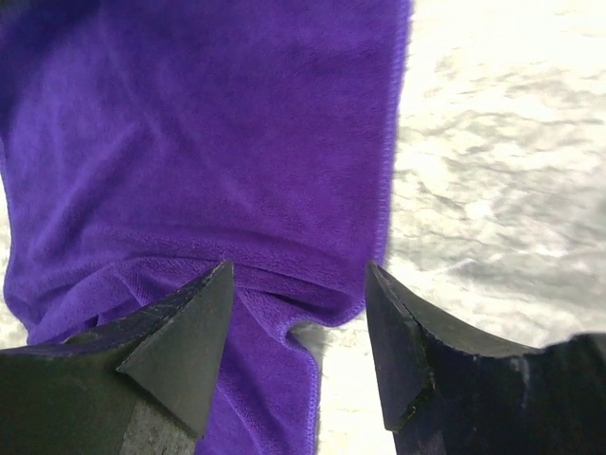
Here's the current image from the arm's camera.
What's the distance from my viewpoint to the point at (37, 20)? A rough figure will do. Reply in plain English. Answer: The point at (37, 20) has a depth from the camera of 24 cm.
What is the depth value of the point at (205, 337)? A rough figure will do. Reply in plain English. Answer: The distance between the camera and the point at (205, 337) comes out to 11 cm.
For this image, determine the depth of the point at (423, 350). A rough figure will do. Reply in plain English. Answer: The point at (423, 350) is at a depth of 7 cm.
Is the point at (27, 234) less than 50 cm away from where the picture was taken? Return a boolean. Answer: true
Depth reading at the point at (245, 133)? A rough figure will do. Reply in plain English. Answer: Looking through the camera, the point at (245, 133) is about 22 cm away.
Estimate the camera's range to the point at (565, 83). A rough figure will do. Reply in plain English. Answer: The camera sees the point at (565, 83) at a depth of 18 cm.
